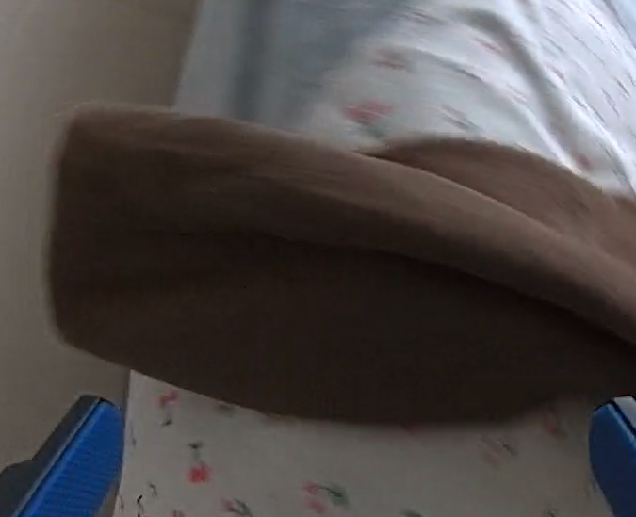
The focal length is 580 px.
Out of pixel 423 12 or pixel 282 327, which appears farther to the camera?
pixel 423 12

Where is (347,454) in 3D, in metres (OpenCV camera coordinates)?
(0.008, 0.060, 0.172)

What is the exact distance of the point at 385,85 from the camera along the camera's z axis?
22.4cm

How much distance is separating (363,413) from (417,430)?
0.018m

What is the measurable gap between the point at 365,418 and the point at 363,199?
6.8 centimetres

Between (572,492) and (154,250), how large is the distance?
0.524 feet

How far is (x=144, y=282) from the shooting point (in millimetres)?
169

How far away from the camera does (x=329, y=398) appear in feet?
0.558

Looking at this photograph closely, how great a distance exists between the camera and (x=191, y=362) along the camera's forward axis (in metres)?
0.170

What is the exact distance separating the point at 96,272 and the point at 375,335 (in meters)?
0.086

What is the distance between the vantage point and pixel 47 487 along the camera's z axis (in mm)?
84

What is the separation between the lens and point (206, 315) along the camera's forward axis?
16.8cm

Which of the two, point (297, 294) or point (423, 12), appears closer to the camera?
point (297, 294)

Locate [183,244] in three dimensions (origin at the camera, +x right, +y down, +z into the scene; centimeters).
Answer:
(-3.9, -0.4, 16.4)

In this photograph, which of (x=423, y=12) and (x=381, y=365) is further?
(x=423, y=12)

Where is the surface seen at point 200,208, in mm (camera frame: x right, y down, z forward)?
(-32, -13, 155)

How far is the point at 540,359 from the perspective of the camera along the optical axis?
0.553 ft

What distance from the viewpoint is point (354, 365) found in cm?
16.8

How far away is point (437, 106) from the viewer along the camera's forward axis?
0.708 feet

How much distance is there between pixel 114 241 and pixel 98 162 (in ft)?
0.078

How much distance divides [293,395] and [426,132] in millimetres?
105
